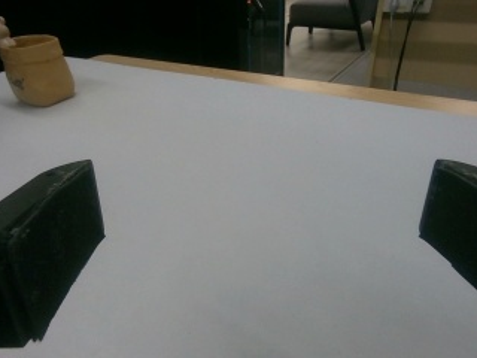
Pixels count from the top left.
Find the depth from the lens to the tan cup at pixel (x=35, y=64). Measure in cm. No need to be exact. Approximately 40 centimetres.
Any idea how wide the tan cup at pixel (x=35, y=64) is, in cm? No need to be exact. Close to 7 centimetres.
